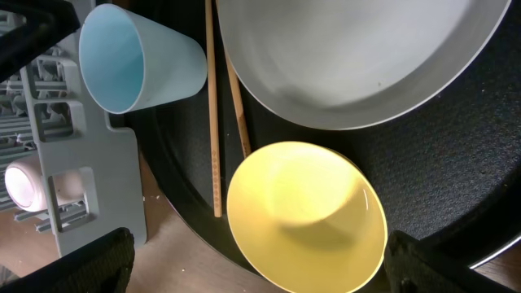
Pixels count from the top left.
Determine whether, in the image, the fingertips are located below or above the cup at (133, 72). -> Below.
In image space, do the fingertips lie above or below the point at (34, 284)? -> Above.
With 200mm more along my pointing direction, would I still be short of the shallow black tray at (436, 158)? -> No.
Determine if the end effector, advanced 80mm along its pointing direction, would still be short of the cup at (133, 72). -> Yes.
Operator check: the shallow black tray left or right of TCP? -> right
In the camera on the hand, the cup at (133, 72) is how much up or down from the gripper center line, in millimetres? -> 34 up
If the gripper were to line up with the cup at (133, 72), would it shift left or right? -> left
